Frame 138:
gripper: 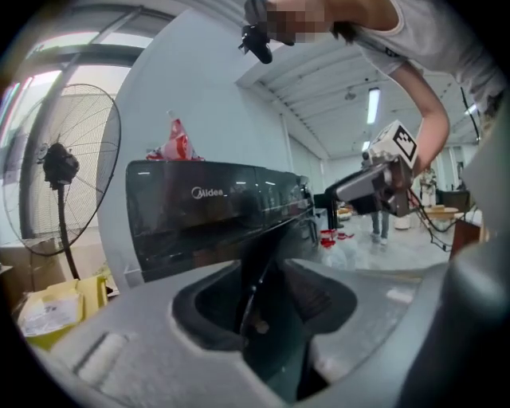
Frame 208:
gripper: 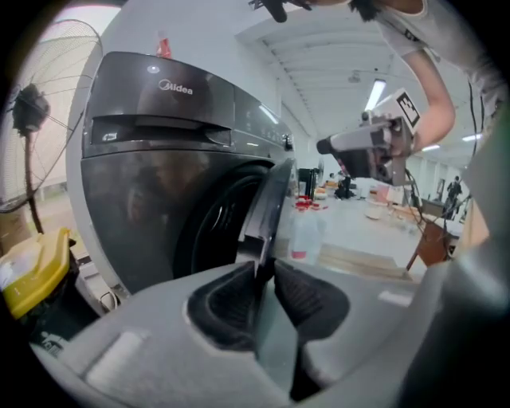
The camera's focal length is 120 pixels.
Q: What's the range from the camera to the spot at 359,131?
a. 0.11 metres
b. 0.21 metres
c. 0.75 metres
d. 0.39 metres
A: a
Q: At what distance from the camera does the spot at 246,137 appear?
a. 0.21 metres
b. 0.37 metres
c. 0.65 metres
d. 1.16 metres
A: a
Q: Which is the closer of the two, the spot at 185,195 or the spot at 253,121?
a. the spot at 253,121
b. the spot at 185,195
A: b
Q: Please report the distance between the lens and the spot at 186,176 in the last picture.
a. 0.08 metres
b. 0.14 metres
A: b
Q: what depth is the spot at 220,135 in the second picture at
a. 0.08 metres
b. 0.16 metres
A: b
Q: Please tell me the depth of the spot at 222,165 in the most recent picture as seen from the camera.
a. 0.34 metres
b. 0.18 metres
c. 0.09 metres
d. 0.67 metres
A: b
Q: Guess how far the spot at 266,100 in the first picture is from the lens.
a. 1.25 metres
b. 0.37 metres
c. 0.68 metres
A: a
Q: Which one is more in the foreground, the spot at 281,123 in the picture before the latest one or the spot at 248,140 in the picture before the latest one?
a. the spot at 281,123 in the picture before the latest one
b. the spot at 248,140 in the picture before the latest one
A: b
